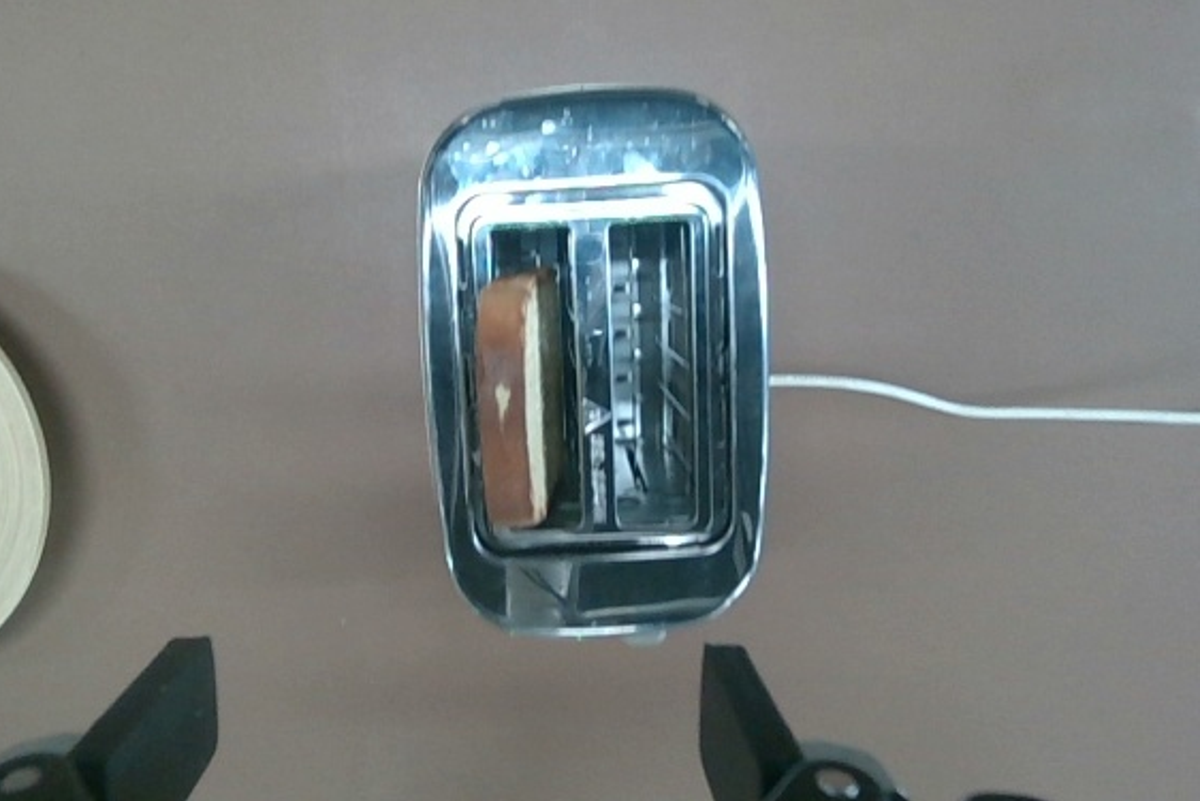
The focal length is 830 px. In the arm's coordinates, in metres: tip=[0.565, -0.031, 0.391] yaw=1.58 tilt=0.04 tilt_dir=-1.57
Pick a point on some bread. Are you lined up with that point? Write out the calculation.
Bread: pixel (519, 353)
Going straight down, the gripper lands at: (509, 465)
Offset right in the picture ≈ 0.005 m
Offset up in the picture ≈ 0.045 m
Picture right, in the arm's axes = (cos(yaw), sin(yaw)) = (cos(1.58), sin(1.58)) = (-0.009, 1.000)
Picture up, in the arm's axes = (-sin(yaw), cos(yaw)) = (-1.000, -0.009)
Move = offset right * picture right + offset up * picture up = 0.005 * (-0.009, 1.000) + 0.045 * (-1.000, -0.009) = (-0.045, 0.005) m
New position = tip + move = (0.565, -0.031) + (-0.045, 0.005) = (0.520, -0.026) m
Length of the move = sqrt((-0.045)^2 + 0.005^2) = 0.045 m
Lined up (within 0.02 m)? 0.045 >= 0.02, so no
